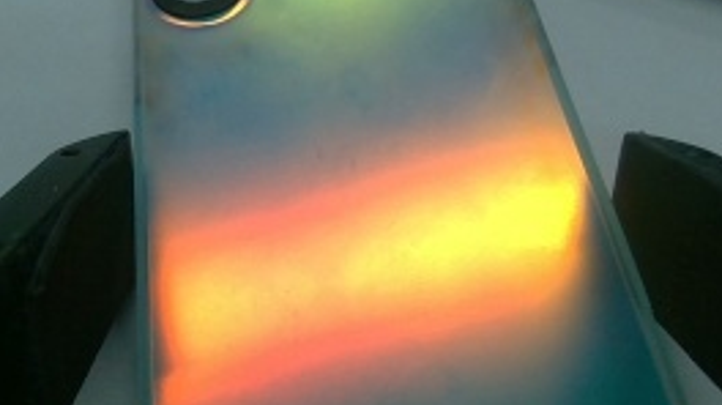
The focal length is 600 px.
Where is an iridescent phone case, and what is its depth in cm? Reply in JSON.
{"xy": [376, 228], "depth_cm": 8.3}
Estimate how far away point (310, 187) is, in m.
0.086
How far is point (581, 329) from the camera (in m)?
0.077
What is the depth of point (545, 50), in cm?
9.9
